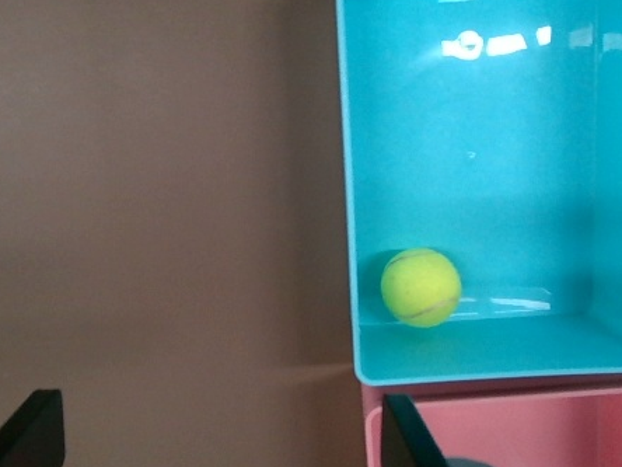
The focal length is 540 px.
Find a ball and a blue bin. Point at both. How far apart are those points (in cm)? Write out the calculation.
Ball: at (419, 282), depth ≈ 44.1 cm
Blue bin: at (519, 58), depth ≈ 46.8 cm
Gap across the image ≈ 21.3 cm
Depth gap = 46.8 - 44.1 = 2.7 cm
Straight-line distance = √(gap across the image² + depth gap²) = √(21.3² + 2.7²) = 21.5 cm
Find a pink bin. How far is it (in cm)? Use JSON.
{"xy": [615, 443], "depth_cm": 48.4}
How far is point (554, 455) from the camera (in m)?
0.510
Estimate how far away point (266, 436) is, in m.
0.523
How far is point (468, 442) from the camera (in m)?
0.512
